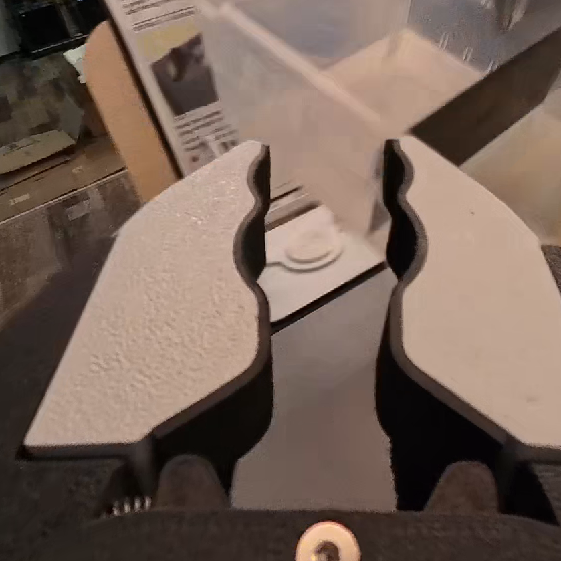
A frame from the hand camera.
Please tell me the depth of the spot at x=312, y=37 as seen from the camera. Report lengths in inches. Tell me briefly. Seen from the camera, the spot at x=312, y=37 lies at a depth of 13.8in.
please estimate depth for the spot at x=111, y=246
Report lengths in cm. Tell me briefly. From the viewpoint of this photo, the spot at x=111, y=246 is 9.5cm away.
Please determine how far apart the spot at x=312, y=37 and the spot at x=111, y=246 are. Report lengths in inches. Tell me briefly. The distance separating the spot at x=312, y=37 and the spot at x=111, y=246 is roughly 12.1in.
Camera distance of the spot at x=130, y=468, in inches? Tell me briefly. The z-distance from the camera to the spot at x=130, y=468 is 2.7in.
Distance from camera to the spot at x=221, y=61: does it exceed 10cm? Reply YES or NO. YES
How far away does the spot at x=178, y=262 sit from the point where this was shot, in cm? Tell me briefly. The distance from the camera to the spot at x=178, y=262 is 9.1cm.
